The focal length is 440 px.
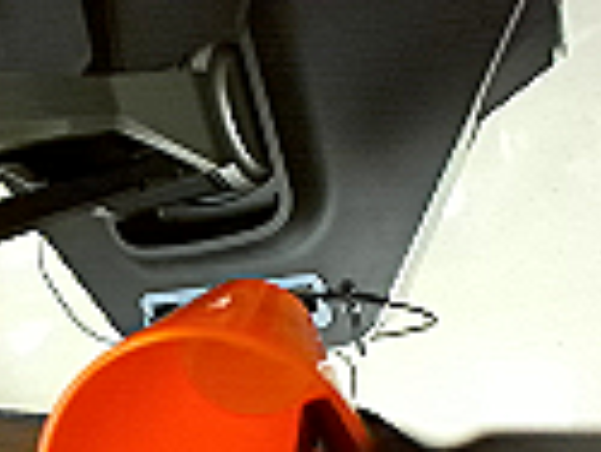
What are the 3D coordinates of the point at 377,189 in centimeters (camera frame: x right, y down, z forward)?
(6.6, -3.1, 38.5)

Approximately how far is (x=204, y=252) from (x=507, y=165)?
1.513 feet

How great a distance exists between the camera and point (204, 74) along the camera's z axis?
1.090ft

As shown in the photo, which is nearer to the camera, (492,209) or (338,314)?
(338,314)

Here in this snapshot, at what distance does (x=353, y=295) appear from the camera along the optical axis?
401mm

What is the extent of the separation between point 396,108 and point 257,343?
0.30m

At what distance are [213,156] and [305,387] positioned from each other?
219 millimetres

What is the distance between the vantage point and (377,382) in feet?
2.65

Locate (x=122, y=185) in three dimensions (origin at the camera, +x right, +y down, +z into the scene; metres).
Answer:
(-0.117, -0.027, 0.278)

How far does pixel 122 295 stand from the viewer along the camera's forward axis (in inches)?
19.88

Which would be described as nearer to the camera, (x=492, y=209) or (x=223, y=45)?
(x=223, y=45)

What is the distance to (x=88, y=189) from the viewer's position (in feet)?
0.86

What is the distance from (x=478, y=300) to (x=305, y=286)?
1.356 ft

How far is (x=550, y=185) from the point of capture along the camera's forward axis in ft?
2.11

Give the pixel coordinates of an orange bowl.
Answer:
[209, 377]

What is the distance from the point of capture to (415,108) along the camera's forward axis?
36.6 cm

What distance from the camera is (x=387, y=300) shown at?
39.6cm
